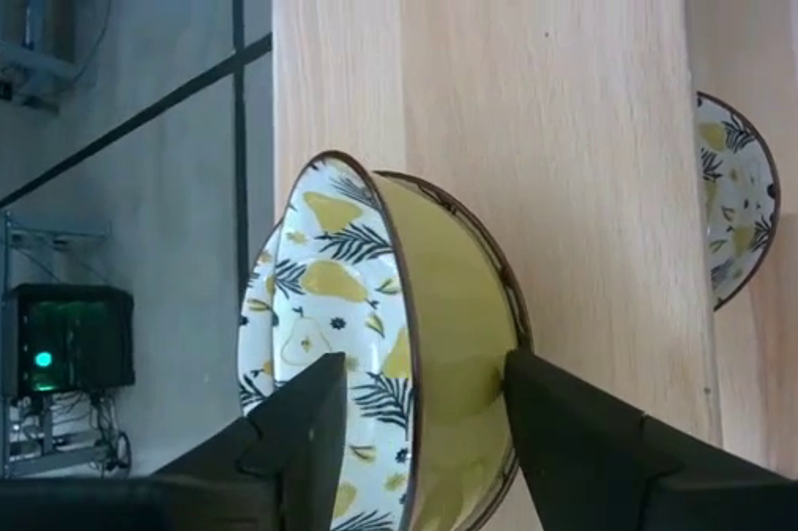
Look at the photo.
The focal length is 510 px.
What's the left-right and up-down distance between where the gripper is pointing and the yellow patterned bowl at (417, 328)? 0.3 centimeters to the left, then 1.4 centimeters up
